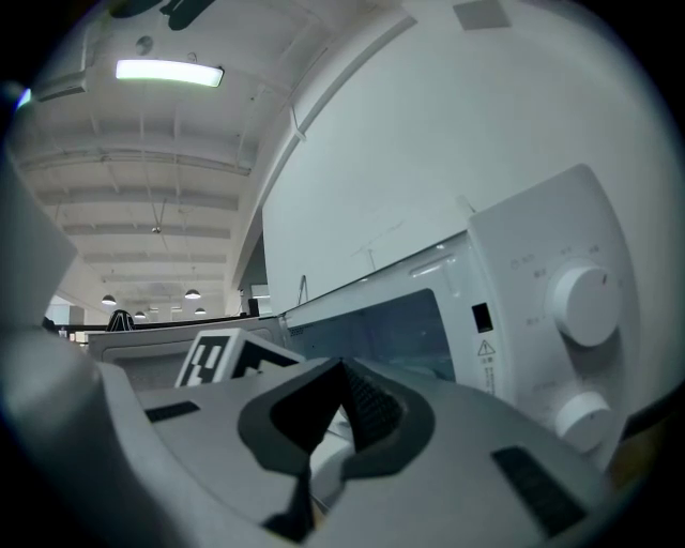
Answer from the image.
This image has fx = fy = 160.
Determine whether pixel (x=339, y=195) is positioned at a distance of less than 1ft from the camera. Return JSON. -> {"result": false}
Which of pixel (x=216, y=268) and pixel (x=228, y=193) is at the greater distance from the camera? Return JSON. -> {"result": "pixel (x=216, y=268)"}
In three-dimensional space, how far apart are pixel (x=244, y=228) and pixel (x=361, y=231)? Report lengths in feet. Return JSON. -> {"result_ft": 7.9}
How far does pixel (x=373, y=258) lie from the point of view of this shot? Report lengths in feet. Return JSON. -> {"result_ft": 1.7}
What's the camera's distance to pixel (x=286, y=158)? Report lengths in feet. Return JSON. -> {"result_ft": 4.1}
What's the range from the camera to pixel (x=244, y=228)? Report lengths in feet. Return JSON. -> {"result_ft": 7.5}
Distance of pixel (x=361, y=231) from the lens? Report lengths in feet. Return JSON. -> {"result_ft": 2.0}
